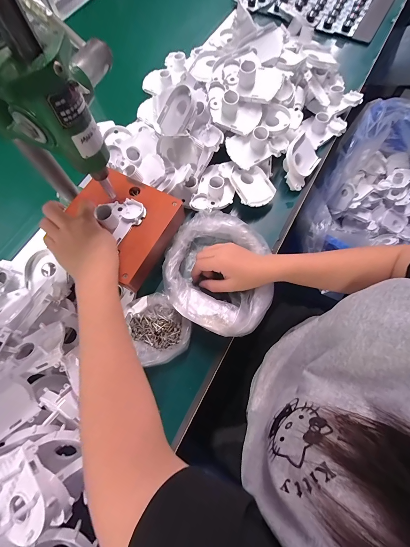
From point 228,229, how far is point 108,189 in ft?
0.61

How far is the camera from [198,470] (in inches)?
7.87

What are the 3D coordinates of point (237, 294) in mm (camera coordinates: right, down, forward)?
(49, 32, 371)

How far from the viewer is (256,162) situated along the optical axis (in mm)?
427

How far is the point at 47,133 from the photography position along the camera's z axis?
0.735 ft

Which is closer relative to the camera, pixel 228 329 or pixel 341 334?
pixel 341 334

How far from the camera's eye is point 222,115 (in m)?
0.42

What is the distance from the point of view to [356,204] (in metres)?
0.75

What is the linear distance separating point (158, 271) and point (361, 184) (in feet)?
2.46

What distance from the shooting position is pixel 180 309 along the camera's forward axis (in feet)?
1.12

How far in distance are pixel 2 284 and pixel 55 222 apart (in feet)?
0.59

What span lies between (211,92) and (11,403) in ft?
1.77

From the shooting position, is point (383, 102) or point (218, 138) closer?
point (218, 138)

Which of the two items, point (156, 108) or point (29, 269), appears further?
point (156, 108)

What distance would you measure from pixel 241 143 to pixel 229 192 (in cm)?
8.8

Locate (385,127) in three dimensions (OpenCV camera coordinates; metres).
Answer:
(0.494, -0.401, 0.672)

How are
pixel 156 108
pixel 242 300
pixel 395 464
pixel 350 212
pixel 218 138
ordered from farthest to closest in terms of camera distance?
1. pixel 350 212
2. pixel 156 108
3. pixel 218 138
4. pixel 242 300
5. pixel 395 464

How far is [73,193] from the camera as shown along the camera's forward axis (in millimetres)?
385

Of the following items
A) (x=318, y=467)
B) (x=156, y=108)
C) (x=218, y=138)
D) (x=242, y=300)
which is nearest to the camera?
(x=318, y=467)

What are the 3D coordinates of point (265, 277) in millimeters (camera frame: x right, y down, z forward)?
(90, 6, 361)

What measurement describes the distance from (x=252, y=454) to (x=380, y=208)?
2.768 feet

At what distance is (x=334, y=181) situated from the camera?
641 mm

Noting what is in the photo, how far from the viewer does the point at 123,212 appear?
363mm
